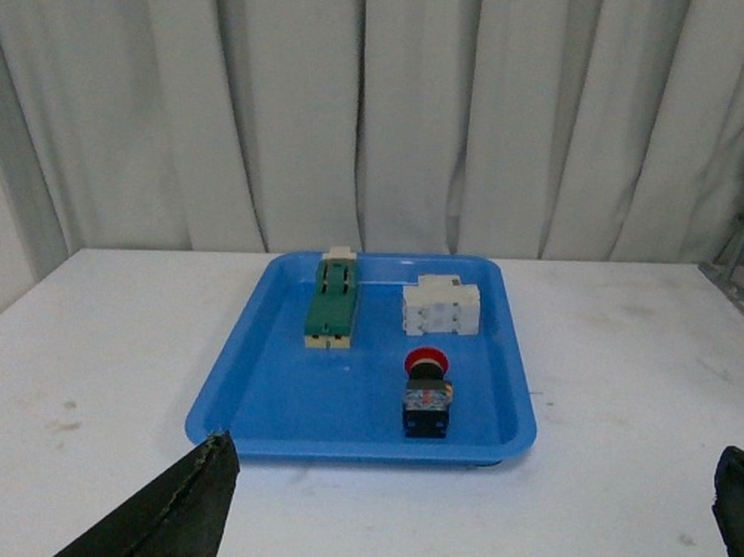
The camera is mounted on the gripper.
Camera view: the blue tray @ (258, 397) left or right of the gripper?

Left.

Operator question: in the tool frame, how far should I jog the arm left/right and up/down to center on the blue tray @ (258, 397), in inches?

Shift 5.5 inches left and 9.6 inches down.

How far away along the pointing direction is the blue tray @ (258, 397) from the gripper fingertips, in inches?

12.9 inches ahead.

